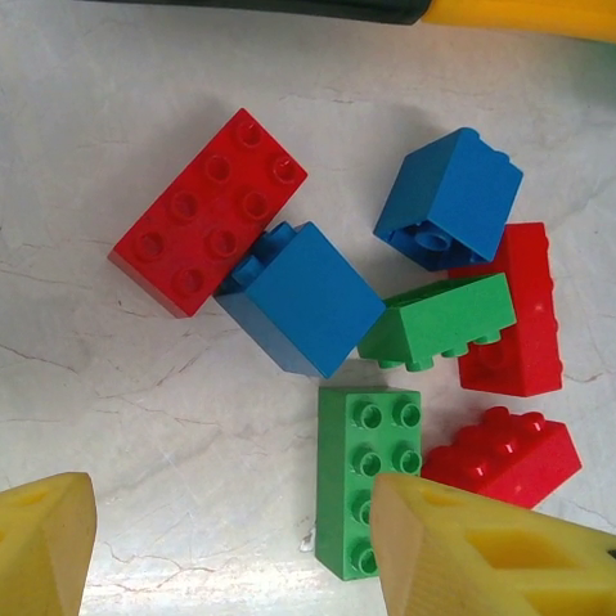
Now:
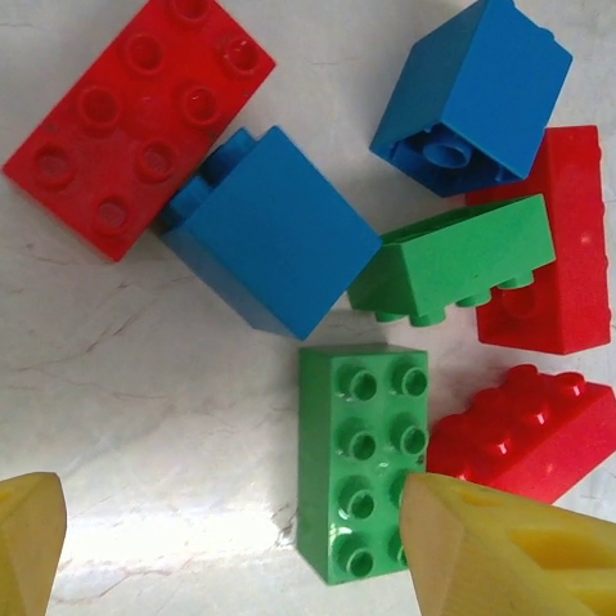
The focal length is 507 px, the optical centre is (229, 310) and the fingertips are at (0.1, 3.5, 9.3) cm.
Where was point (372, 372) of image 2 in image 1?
[377, 406]
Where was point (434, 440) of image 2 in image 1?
[426, 465]
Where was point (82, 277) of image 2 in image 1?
[157, 327]
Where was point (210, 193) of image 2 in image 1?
[263, 269]
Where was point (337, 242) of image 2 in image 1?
[353, 306]
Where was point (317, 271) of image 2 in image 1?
[338, 327]
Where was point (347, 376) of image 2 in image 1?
[359, 408]
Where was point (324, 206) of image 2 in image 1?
[344, 280]
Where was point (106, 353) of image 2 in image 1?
[171, 386]
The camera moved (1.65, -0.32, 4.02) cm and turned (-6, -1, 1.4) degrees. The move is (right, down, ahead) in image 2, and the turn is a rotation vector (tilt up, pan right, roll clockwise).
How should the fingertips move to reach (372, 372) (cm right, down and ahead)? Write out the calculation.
Match in image 1: (377, 406)
Lens distortion: small
With the camera's turn undone = (377, 406) rotated by (6, 1, -1.4) degrees = (386, 349)
Parallax in y = 349 − 372 = -23 px
Pixels from centre = 349 − 310 = 39 px
Depth = (focal length × move down − pixels from centre × move ahead) ÷ parallax = (507 × (-0.32) − 39 × 4.02) ÷ (-23) = (-162.24 − 156.78) ÷ (-23) = -319.02 ÷ (-23) = 13.9 cm
Right of the camera = (x − centre x) × depth ÷ focal length = (372 − 229) × 13.9 ÷ 507 = 3.9 cm
Down from the camera = (y − centre y) × depth ÷ focal length = (372 − 310) × 13.9 ÷ 507 = 1.7 cm
From the fingertips = (right, down, depth) − fingertips = (3.9, 1.7, 13.9) − (0.1, 3.5, 9.3) = (3.8, -1.8, 4.6) cm
If I closed now, would that point be between the fingertips? no
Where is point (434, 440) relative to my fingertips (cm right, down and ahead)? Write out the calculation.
Match in image 1: (426, 465)
Lens distortion: small
With the camera's turn undone = (426, 465) rotated by (6, 1, -1.4) degrees = (434, 405)
Parallax in y = 405 − 440 = -35 px
Pixels from centre = 405 − 310 = 95 px
Depth = (focal length × move down − pixels from centre × move ahead) ÷ parallax = (507 × (-0.32) − 95 × 4.02) ÷ (-35) = (-162.24 − 381.9) ÷ (-35) = -544.14 ÷ (-35) = 15.5 cm
Right of the camera = (x − centre x) × depth ÷ focal length = (434 − 229) × 15.5 ÷ 507 = 6.3 cm
Down from the camera = (y − centre y) × depth ÷ focal length = (440 − 310) × 15.5 ÷ 507 = 4.0 cm
From the fingertips = (right, down, depth) − fingertips = (6.3, 4.0, 15.5) − (0.1, 3.5, 9.3) = (6.2, 0.5, 6.2) cm
If I closed now, would that point be between the fingertips? no
